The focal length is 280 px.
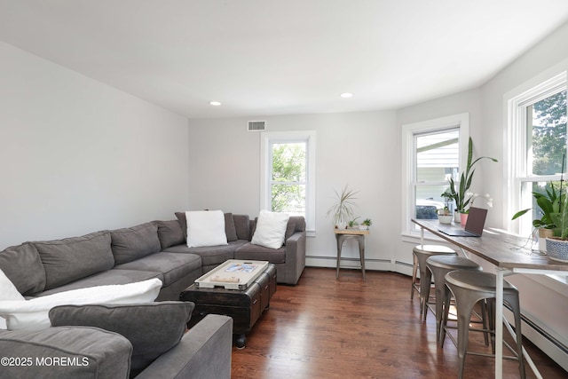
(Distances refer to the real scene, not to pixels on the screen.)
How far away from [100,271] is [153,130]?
213 cm

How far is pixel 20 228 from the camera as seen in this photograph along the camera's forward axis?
2.36 m

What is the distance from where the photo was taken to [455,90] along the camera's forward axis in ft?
11.0

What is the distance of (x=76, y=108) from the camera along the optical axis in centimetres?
283

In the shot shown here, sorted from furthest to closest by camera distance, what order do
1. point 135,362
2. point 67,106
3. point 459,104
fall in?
1. point 459,104
2. point 67,106
3. point 135,362

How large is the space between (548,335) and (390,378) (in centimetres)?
130

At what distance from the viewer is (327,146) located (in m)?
4.45

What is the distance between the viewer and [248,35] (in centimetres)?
214

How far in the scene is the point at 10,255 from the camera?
1.98 meters

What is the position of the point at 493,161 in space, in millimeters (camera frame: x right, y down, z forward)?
(2236, -293, 2951)

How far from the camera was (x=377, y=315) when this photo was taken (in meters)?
2.81

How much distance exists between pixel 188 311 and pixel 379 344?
6.15ft

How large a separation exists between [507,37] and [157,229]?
4.03 m

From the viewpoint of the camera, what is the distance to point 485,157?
10.1ft

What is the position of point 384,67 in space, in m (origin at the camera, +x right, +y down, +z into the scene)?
(0.99, -1.19, 2.71)

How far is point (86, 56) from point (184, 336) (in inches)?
104

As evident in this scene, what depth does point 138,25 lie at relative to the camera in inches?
79.0

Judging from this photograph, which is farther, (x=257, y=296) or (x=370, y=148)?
(x=370, y=148)

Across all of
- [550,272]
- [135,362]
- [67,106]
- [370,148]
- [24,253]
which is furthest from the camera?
[370,148]

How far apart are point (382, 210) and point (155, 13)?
3716 millimetres

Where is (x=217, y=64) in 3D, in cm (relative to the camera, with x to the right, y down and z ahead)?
(-63, -120, 265)

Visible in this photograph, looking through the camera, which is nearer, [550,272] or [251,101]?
[550,272]

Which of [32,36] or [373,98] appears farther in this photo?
[373,98]
